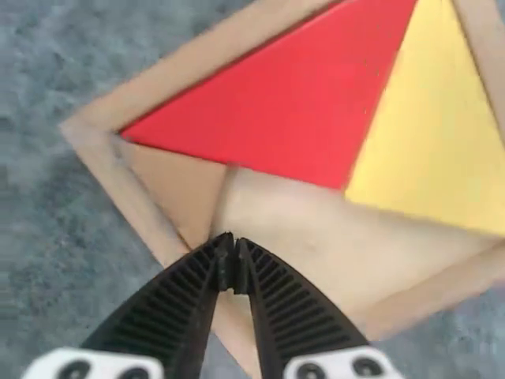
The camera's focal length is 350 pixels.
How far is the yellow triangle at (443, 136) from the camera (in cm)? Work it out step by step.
True size ~ 5.8 cm
Edge pixels: (424, 217), (466, 44)
Size in the image = sqrt((466 - 424)**2 + (217 - 44)**2) = 178 px
Depth = focal length * true size / size in the image = 350 * 5.8 / 178 = 11.4 cm
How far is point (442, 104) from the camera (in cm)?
11.9
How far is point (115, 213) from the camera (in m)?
0.12
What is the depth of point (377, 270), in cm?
13.5
